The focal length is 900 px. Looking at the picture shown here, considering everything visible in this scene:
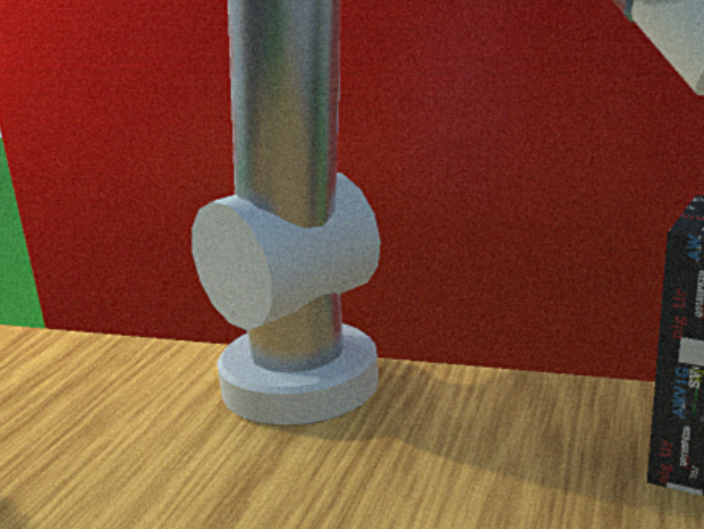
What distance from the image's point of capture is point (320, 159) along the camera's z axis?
65.3cm

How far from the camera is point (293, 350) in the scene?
27.75 inches

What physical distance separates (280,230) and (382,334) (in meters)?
0.474

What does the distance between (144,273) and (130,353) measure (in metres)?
0.358

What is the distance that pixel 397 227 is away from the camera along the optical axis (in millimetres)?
1051

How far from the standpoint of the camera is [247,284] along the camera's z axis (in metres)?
0.671

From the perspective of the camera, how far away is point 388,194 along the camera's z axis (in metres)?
1.040

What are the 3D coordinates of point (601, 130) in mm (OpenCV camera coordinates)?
(262, -140, 937)

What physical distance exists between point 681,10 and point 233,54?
334 mm

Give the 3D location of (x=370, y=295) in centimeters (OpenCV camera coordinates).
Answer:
(2.3, 3.8, 109.5)

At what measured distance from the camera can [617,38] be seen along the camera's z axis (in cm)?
90.1

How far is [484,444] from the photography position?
65.7 cm

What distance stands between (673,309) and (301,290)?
268 mm

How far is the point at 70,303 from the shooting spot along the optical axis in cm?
124.6
